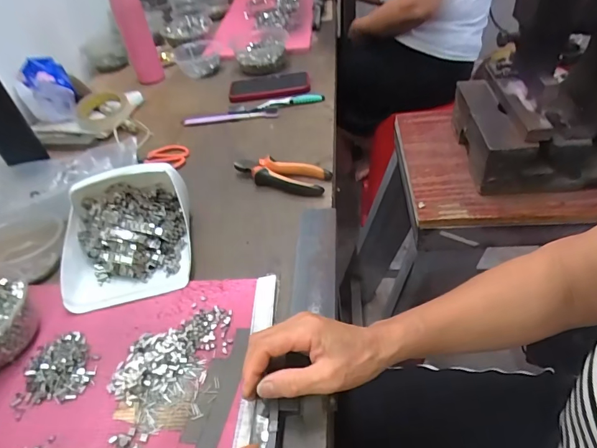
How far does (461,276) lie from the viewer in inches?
24.99

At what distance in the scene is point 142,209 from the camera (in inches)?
20.62

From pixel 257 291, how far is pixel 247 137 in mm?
383

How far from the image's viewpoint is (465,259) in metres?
0.61

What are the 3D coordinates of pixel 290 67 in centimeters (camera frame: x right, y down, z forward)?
(-1.9, -35.1, 90.2)

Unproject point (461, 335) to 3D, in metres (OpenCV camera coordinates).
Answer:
(0.152, 0.104, 0.375)

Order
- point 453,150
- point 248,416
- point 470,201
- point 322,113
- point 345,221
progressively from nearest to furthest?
point 248,416 → point 470,201 → point 453,150 → point 322,113 → point 345,221

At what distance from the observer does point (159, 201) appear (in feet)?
1.80

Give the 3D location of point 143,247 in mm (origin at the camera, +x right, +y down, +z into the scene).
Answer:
(-192, 30, 498)

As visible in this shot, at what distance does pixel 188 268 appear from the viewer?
0.49 meters

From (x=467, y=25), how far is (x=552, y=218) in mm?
758

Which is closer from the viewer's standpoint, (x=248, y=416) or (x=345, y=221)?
(x=248, y=416)

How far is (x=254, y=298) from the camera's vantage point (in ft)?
1.47

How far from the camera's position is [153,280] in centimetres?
48.6

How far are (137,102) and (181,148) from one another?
0.839ft

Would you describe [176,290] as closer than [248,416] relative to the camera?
No

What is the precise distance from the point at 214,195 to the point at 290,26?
83.1 centimetres

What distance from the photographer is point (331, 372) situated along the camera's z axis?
1.066ft

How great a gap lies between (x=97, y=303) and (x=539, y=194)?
60.0cm

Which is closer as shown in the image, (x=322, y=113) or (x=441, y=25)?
(x=322, y=113)

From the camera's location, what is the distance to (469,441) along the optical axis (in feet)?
1.65

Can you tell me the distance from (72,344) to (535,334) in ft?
1.55

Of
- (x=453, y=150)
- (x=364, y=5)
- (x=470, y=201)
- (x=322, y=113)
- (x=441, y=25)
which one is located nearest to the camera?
(x=470, y=201)
